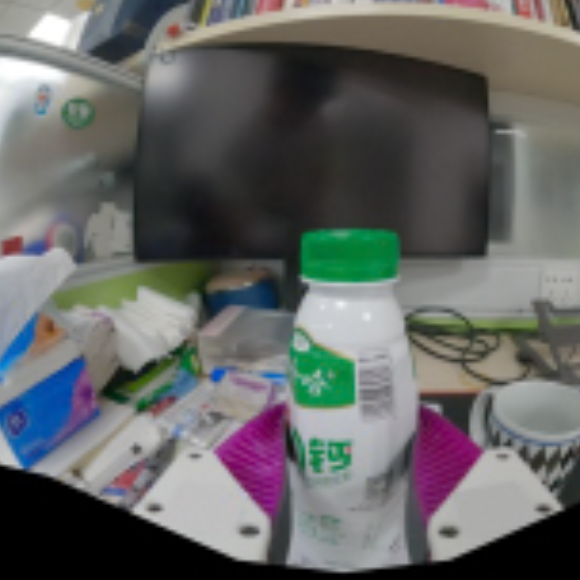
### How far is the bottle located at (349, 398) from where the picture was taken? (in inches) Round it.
4 inches

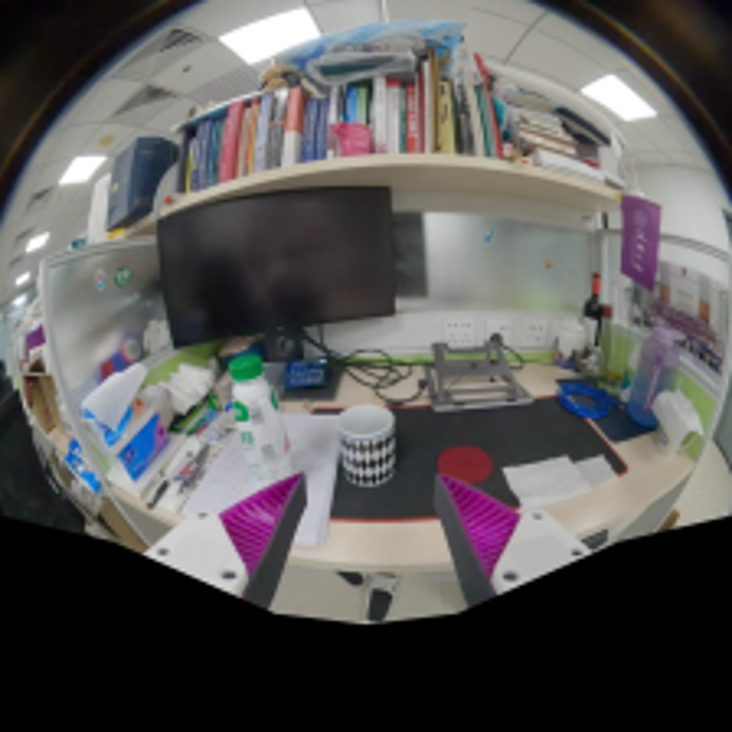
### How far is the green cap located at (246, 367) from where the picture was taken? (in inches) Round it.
12 inches

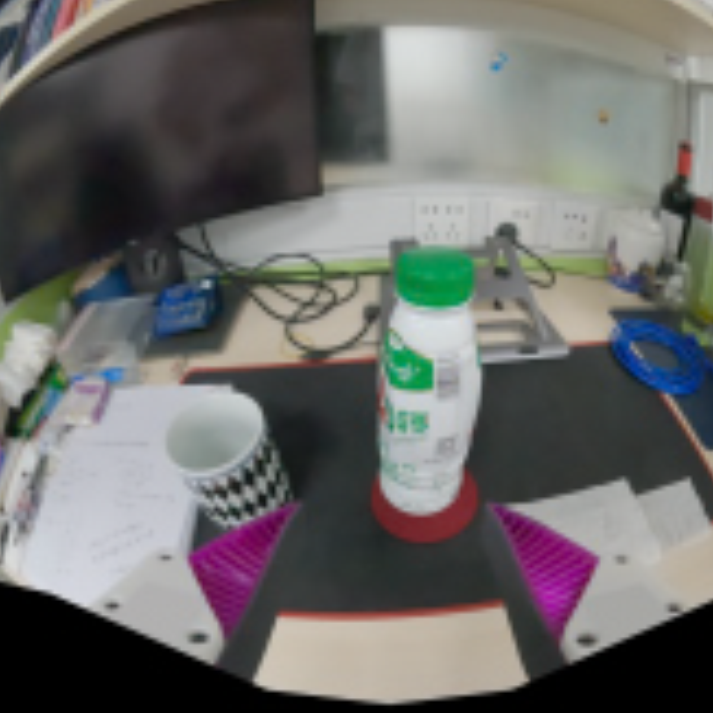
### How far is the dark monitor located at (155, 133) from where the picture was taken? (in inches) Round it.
15 inches

